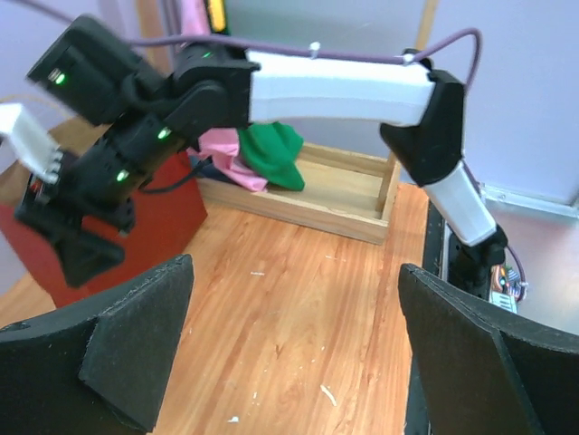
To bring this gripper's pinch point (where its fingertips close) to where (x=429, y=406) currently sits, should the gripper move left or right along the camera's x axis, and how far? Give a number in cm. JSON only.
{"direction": "right", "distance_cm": 4.3}

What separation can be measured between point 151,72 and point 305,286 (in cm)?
45.2

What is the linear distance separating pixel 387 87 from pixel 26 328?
33.8 centimetres

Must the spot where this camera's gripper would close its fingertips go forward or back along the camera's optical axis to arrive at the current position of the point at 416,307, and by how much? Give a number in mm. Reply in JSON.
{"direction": "back", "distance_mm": 27}

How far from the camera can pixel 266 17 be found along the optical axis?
75.1 cm

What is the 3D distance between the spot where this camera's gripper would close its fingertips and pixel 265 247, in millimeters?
570

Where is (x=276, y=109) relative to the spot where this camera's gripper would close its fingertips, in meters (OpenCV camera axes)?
(-0.016, -0.121, 0.175)

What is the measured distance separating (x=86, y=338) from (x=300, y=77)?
0.286 m

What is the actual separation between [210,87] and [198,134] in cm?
4.5

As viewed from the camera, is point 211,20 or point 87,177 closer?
point 87,177

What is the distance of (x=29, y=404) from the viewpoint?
0.062m

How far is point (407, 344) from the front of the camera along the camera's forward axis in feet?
1.880

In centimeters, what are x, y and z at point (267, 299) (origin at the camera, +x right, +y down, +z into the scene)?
(-4.9, 14.0, 62.9)

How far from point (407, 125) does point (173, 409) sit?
19.04 inches

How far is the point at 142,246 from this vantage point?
56.5 cm

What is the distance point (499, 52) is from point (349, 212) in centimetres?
43.2

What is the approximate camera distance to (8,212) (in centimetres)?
42.2

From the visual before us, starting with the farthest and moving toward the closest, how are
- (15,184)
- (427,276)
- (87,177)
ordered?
(15,184), (87,177), (427,276)

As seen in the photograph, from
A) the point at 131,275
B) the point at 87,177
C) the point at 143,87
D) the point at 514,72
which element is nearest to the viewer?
the point at 143,87

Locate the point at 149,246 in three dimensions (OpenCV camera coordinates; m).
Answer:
(-0.238, 0.043, 0.576)

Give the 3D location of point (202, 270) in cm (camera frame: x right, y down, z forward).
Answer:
(-17.6, 9.4, 67.1)

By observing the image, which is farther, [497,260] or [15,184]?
[497,260]

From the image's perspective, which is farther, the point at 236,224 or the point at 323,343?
the point at 236,224

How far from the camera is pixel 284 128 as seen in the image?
34.44 inches

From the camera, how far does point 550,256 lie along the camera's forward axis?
2.347 ft

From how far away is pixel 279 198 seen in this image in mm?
743

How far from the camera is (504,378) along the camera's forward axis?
0.234 feet
